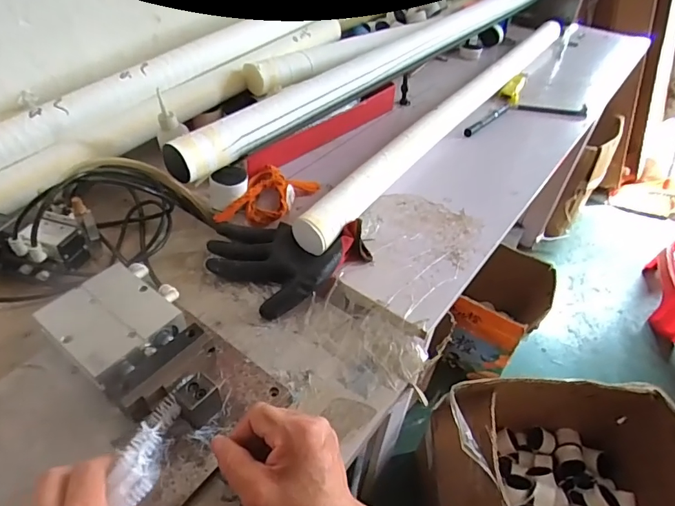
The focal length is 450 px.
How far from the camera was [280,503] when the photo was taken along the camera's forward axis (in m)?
0.32

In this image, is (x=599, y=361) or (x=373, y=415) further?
(x=599, y=361)

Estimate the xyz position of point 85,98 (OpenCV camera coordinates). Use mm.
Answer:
(-339, -208, 608)

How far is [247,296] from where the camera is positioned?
54.2cm

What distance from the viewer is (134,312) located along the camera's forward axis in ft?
1.49

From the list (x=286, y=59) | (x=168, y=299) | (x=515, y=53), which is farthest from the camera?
(x=515, y=53)

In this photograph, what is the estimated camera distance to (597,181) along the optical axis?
1565 millimetres

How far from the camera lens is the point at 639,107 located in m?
1.65

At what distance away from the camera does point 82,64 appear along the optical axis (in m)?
0.67

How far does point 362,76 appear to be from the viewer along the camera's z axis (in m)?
0.69

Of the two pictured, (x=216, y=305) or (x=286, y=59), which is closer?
(x=216, y=305)

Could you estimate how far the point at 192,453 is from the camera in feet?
1.29

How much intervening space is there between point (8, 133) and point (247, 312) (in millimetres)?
366

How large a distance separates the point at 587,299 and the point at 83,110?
153.6 cm

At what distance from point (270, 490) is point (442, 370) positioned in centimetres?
101.9

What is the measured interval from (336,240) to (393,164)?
0.17 meters

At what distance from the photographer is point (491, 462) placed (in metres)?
0.76

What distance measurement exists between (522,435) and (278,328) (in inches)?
32.36

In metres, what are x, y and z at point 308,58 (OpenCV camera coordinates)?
(-0.050, -0.338, 0.784)

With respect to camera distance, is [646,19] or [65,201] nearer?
[65,201]

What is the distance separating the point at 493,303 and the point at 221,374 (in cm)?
113.2

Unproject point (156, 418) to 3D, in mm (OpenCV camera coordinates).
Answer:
(-156, 142, 389)

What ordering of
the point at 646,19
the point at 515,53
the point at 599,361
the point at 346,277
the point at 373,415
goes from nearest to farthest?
the point at 373,415 < the point at 346,277 < the point at 515,53 < the point at 599,361 < the point at 646,19
